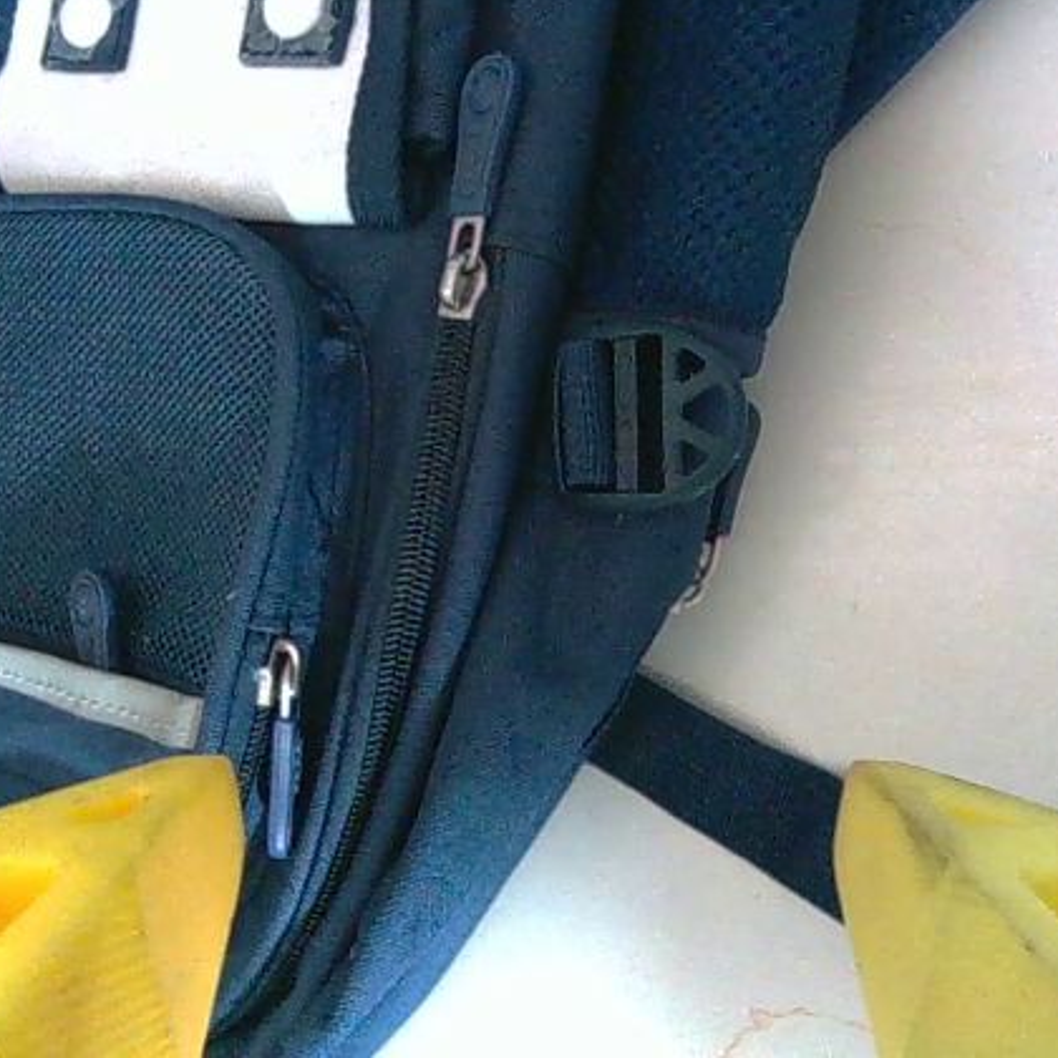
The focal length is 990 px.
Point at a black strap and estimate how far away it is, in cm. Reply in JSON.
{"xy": [721, 784], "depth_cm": 20.4}
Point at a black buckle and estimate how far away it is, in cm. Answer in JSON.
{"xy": [656, 411], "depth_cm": 16.9}
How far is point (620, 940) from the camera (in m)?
0.21
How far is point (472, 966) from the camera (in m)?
0.23
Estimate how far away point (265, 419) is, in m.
0.18
